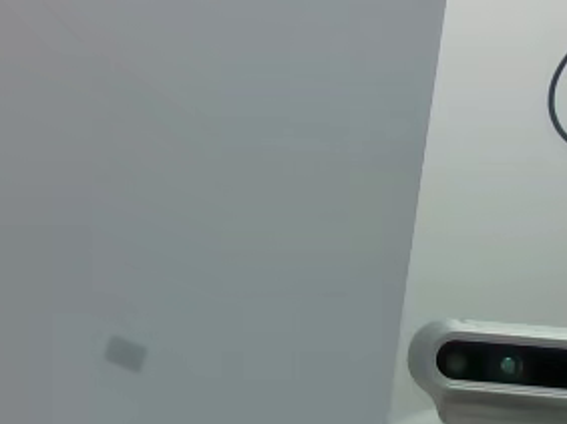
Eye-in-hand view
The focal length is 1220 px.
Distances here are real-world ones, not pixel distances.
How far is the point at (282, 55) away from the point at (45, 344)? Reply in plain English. ~29.4 centimeters
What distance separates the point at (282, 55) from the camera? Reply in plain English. I'd estimate 96.7 centimeters.
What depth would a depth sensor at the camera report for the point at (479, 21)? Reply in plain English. 174.5 centimeters from the camera.
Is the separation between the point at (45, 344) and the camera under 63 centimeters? no
